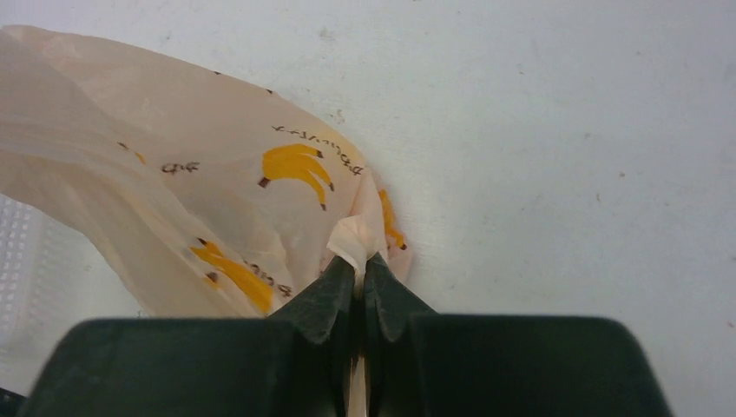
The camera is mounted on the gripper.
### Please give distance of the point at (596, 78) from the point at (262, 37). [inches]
13.7 in.

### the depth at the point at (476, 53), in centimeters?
37.8 cm.

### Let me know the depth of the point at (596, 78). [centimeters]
35.4 cm.

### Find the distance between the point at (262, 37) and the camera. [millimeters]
422 mm.

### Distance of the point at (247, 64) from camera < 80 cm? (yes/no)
Yes.

